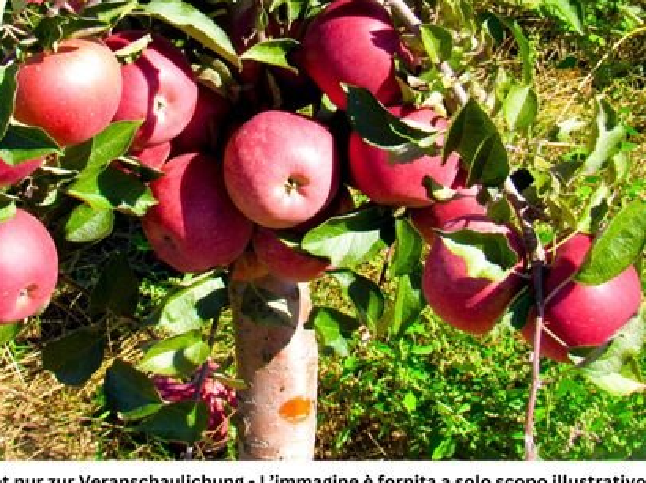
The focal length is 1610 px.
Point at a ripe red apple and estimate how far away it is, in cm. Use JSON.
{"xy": [582, 302], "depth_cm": 103.7}
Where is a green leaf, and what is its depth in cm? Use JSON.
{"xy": [193, 24], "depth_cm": 106.4}
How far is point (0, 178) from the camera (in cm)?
101.2
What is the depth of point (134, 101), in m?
1.082
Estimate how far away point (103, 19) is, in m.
1.030
